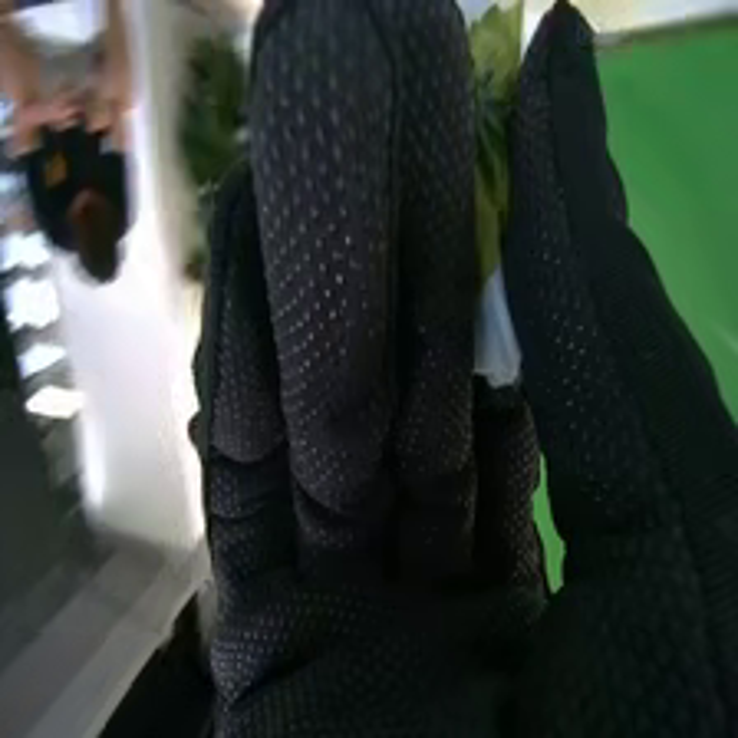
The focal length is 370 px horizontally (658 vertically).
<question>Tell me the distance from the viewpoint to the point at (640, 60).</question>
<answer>roughly 97.1 cm</answer>
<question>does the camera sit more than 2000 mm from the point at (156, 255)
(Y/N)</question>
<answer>Y</answer>
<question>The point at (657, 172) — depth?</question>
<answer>roughly 99.2 cm</answer>
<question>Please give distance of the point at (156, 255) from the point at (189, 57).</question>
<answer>roughly 86.0 cm</answer>
